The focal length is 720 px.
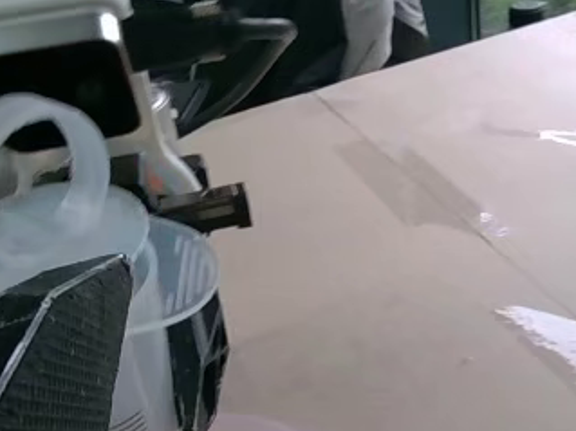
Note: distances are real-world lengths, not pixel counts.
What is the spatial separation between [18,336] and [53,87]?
137 millimetres

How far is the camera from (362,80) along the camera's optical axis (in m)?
0.743

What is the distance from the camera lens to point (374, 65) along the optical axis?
979mm

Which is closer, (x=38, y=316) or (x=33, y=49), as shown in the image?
(x=38, y=316)

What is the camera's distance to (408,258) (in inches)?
18.46

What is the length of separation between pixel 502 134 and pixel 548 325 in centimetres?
23.4

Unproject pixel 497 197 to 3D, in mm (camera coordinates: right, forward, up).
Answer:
(150, 508, 12)

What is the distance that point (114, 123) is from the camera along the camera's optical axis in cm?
21.2

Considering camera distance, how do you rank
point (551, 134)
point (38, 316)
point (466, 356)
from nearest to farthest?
point (38, 316) < point (466, 356) < point (551, 134)

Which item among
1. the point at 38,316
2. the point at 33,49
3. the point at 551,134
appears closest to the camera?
the point at 38,316

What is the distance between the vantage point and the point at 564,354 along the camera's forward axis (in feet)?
1.210

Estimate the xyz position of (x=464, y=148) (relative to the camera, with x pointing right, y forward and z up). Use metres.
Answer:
(0.143, 0.577, 0.053)

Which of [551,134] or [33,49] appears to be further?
[551,134]

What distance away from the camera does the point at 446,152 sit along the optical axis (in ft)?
1.905

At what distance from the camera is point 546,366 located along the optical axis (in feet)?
1.195

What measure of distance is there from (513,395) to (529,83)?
0.384 metres

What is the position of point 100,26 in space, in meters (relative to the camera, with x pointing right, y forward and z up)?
(-0.050, 0.192, 0.050)

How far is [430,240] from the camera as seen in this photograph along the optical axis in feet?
1.581

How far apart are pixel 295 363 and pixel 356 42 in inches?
25.88

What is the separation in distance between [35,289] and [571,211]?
0.450 metres

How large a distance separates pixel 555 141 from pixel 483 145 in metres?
0.055

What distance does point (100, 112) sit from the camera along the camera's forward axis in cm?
20.7
